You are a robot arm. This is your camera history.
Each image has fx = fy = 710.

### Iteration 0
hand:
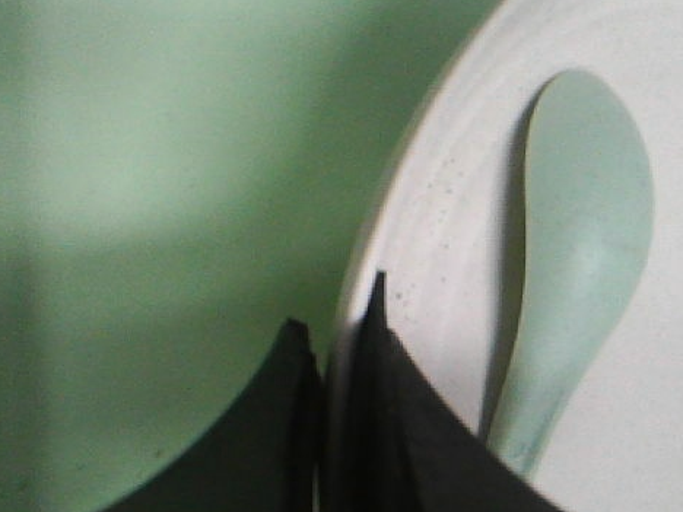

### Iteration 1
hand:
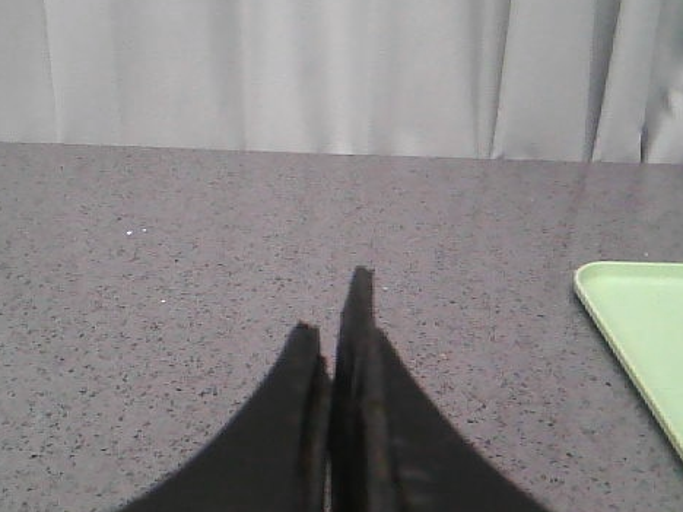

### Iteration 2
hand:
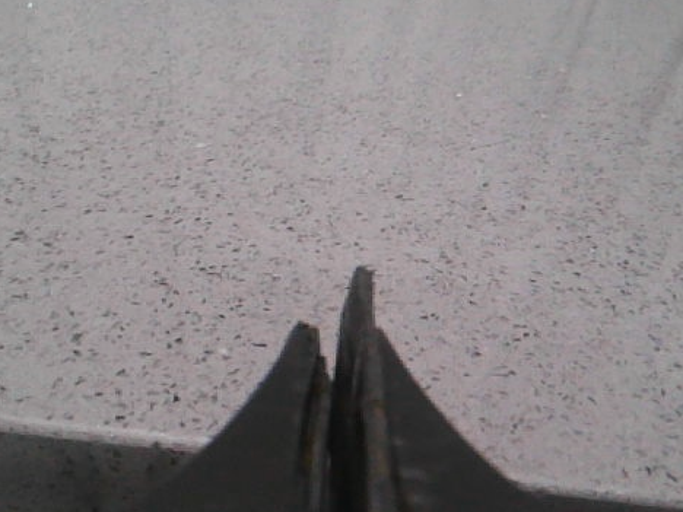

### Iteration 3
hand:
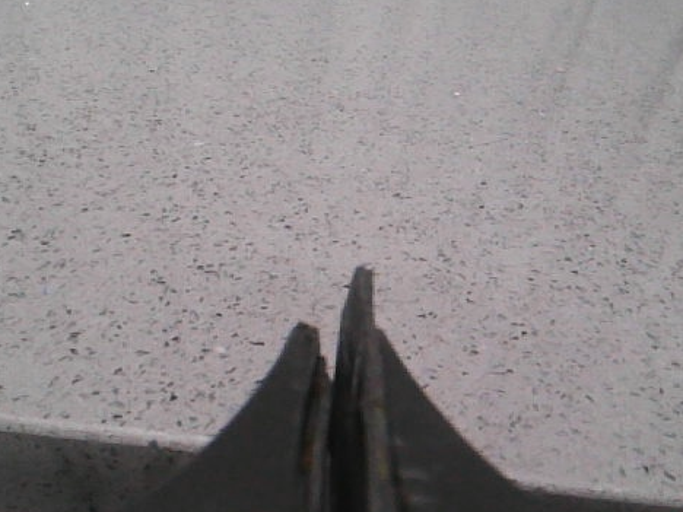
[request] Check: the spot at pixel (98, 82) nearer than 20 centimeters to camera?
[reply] No
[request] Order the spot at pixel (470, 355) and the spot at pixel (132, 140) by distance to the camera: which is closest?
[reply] The spot at pixel (470, 355)
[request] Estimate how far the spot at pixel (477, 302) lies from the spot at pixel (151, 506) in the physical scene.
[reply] 17.3 centimeters
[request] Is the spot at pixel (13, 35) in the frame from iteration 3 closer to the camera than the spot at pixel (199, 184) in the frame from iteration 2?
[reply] No
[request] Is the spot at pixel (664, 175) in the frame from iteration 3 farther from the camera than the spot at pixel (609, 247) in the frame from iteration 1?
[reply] No
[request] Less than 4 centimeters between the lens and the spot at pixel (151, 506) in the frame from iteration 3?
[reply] No
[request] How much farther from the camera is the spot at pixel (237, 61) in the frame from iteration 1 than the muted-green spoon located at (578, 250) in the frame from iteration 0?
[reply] 50.7 centimeters
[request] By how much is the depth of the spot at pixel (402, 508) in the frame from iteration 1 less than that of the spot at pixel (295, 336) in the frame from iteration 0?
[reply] 4.8 centimeters
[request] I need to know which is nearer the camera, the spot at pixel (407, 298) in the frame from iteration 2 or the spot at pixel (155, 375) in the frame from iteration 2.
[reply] The spot at pixel (155, 375) in the frame from iteration 2
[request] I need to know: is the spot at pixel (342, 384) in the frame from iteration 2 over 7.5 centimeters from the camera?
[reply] Yes
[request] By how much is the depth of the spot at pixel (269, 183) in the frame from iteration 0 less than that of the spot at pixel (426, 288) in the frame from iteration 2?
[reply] 4.5 centimeters
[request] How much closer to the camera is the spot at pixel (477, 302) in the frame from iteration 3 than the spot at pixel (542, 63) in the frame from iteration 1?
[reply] 47.4 centimeters
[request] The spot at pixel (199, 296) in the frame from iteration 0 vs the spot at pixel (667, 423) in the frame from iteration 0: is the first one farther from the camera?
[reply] No
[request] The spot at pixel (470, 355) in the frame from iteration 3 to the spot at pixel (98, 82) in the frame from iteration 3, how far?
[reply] 22.6 centimeters
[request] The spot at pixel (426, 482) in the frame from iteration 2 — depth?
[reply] 7.3 centimeters
